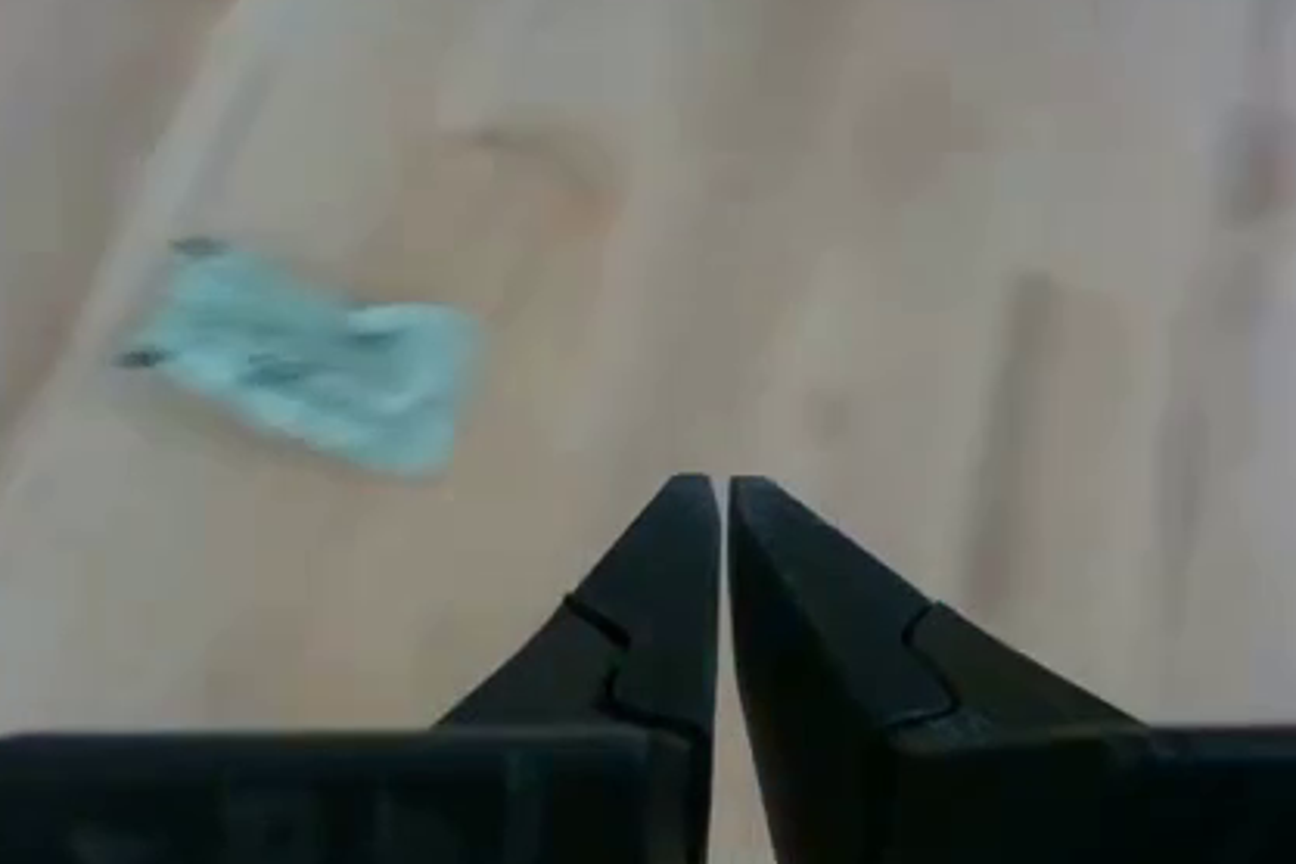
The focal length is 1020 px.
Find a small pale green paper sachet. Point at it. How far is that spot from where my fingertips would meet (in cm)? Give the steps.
Where the fingertips would meet: pixel (745, 532), depth ≈ 10.9 cm
Small pale green paper sachet: pixel (346, 377), depth ≈ 18.8 cm
Forward = object depth − fingertip depth = 18.8 − 10.9 = 7.9 cm
Right of the fingertips ≈ -6.6 cm
Down from the fingertips ≈ -1.5 cm
Total distance = √(forward² + right² + down²) = √(7.9² + (-6.6)² + (-1.5)²) = 10.4 cm
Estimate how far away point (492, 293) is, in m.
0.202
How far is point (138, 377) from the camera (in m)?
0.185
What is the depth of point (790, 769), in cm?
8.4
